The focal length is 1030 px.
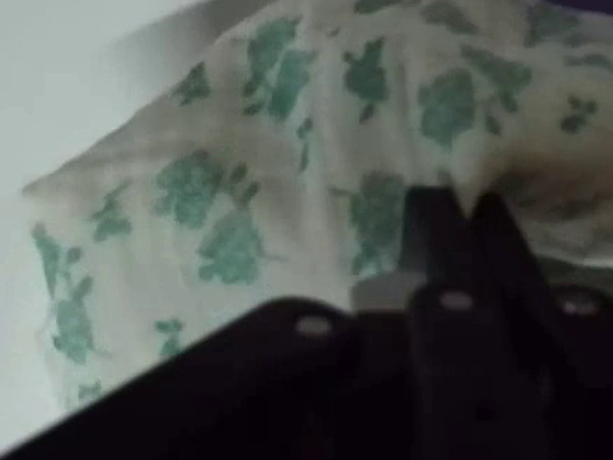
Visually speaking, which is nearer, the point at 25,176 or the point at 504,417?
the point at 504,417

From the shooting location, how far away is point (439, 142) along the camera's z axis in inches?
6.44

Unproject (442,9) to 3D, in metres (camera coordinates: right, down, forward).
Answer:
(0.023, -0.038, 0.175)

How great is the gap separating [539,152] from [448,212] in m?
0.019

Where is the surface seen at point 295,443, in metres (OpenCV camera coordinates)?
(-0.001, 0.025, 0.122)

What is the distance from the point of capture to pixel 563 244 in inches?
6.85

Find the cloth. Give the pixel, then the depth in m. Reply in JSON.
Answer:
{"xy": [270, 183], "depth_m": 0.185}

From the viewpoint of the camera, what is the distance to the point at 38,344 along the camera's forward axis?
0.915ft

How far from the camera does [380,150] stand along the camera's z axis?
17.0 cm

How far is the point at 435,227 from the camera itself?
0.153m

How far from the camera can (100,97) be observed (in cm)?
25.8

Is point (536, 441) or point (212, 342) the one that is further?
point (212, 342)

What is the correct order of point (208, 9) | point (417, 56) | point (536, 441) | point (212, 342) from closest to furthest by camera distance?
1. point (536, 441)
2. point (212, 342)
3. point (417, 56)
4. point (208, 9)

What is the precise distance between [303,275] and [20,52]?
120mm

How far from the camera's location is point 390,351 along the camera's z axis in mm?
128

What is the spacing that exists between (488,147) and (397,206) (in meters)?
0.018

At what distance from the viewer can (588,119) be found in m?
0.164

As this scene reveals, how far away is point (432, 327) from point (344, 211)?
0.053 m
